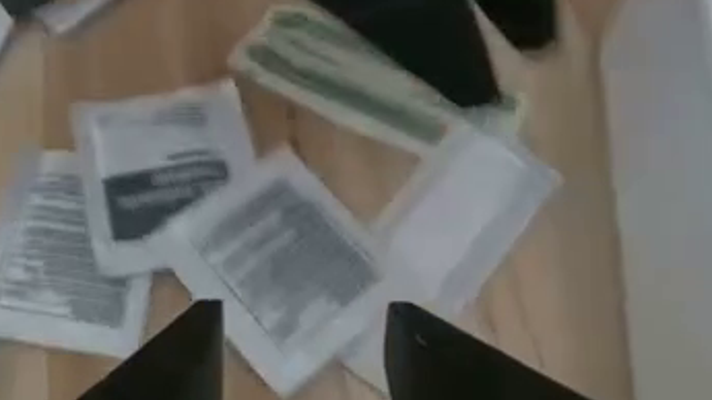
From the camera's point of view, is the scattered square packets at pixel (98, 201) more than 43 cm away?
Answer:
No
